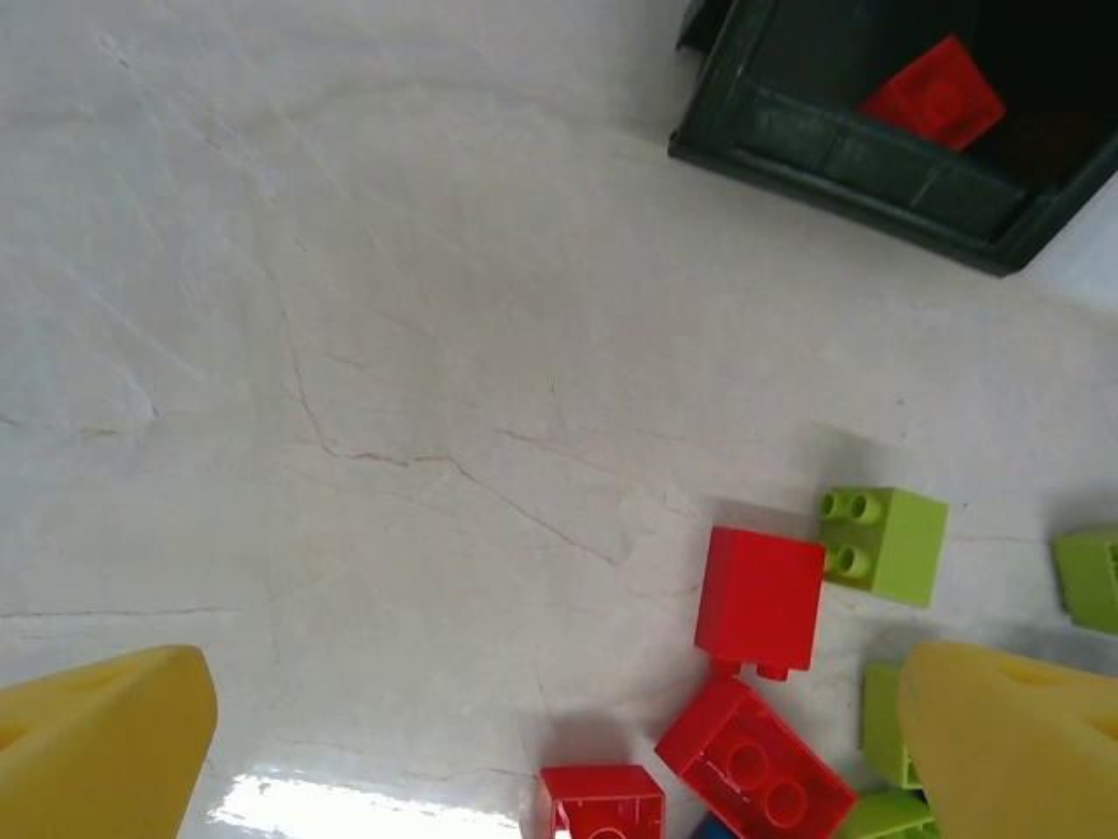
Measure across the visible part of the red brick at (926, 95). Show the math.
Physical size ≈ 3.2 cm
Edges: (905, 68), (965, 146)
Size in the image = √((965 - 905)² + (146 - 68)²) = 98 px
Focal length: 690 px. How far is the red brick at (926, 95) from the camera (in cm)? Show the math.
Depth = focal length · physical size / size in the image = 690 · 3.2 / 98 = 22.5 cm
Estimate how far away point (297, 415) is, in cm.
19.7
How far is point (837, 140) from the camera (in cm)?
19.5
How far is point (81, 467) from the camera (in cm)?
18.4
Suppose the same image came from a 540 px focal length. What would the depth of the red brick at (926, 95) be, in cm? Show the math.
Depth = focal length · physical size / size in the image = 540 · 3.2 / 98 = 17.6 cm
